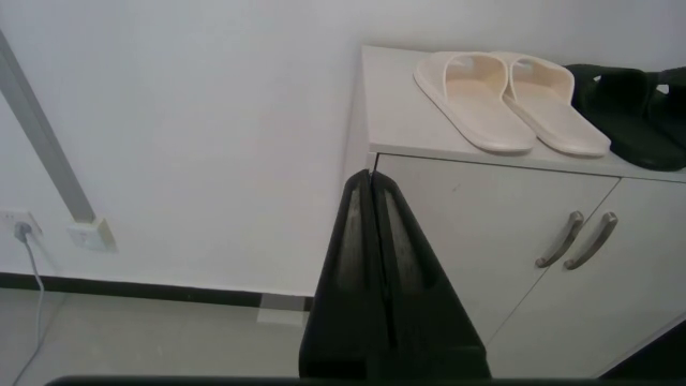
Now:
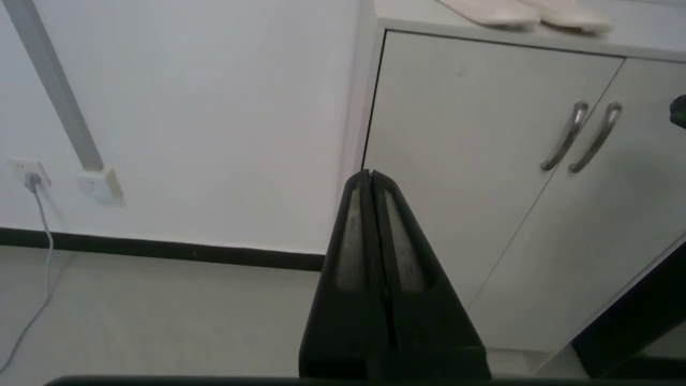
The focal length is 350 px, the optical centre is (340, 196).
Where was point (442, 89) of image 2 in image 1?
[435, 203]
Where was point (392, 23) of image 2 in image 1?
[385, 148]
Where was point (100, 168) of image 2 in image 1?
[91, 220]
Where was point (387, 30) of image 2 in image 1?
[380, 153]
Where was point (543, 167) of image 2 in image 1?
[539, 265]
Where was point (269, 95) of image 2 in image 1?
[263, 156]
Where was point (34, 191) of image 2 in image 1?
[24, 240]
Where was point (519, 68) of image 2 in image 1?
[514, 185]
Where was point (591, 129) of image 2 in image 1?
[586, 234]
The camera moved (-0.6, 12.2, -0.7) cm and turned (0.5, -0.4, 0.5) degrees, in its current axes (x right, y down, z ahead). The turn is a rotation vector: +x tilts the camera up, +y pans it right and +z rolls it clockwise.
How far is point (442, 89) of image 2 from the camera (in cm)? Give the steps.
Match in image 1: (435, 203)
Lens distortion: small
With the camera's turn undone = (435, 203) rotated by (-0.5, 0.4, -0.5) degrees = (438, 205)
Shift in y = 205 - 89 = 116 px
Pixels from centre = 205 - 196 = 9 px
Depth = (focal length * move down - pixels from centre * move ahead) / shift = (350 * 12.2 - 9 * (-0.7)) / 116 = (4270 - (-6.3)) / 116 = 4276.3 / 116 = 36.9 cm
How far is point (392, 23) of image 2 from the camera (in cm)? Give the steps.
Match in image 1: (385, 148)
Lens distortion: small
With the camera's turn undone = (385, 148) rotated by (-0.5, 0.4, -0.5) degrees = (387, 151)
Shift in y = 151 - 23 = 128 px
Pixels from centre = 151 - 196 = -45 px
Depth = (focal length * move down - pixels from centre * move ahead) / shift = (350 * 12.2 - (-45) * (-0.7)) / 128 = (4270 - 31.5) / 128 = 4238.5 / 128 = 33.1 cm
